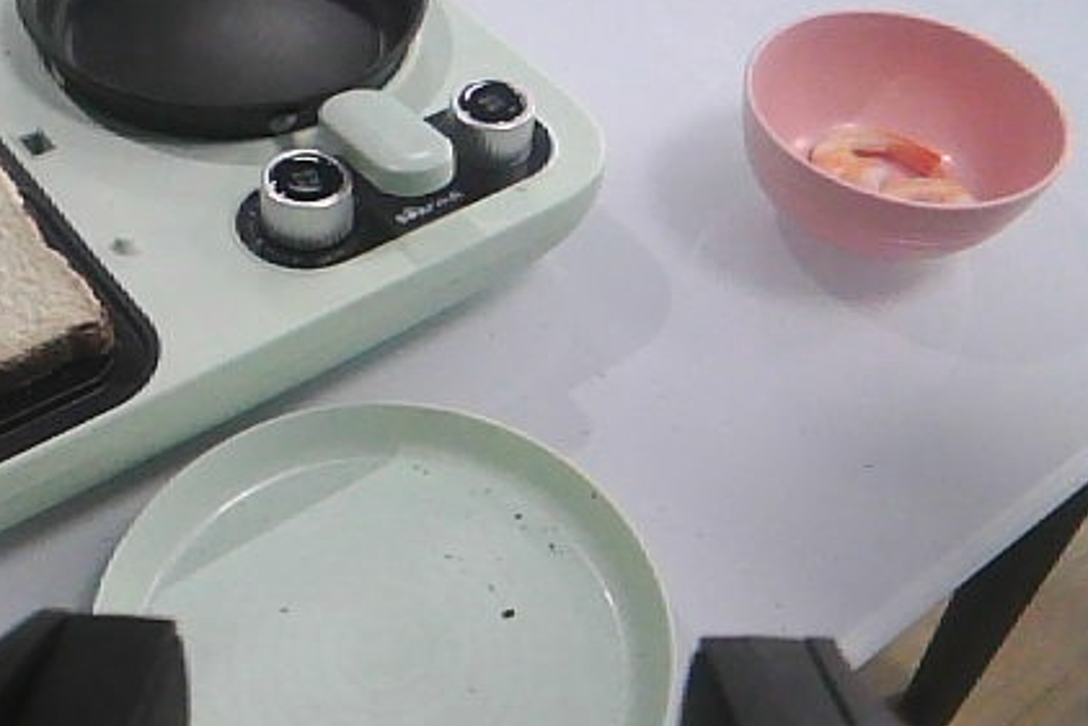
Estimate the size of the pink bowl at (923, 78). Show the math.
Actual span ~ 13.5 cm
Opposite edges: (745, 135), (1068, 135)
Apparent span = 1068 - 745 = 323 px
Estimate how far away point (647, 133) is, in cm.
60.5
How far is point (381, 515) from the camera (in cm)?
45.2
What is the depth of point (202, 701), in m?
0.40
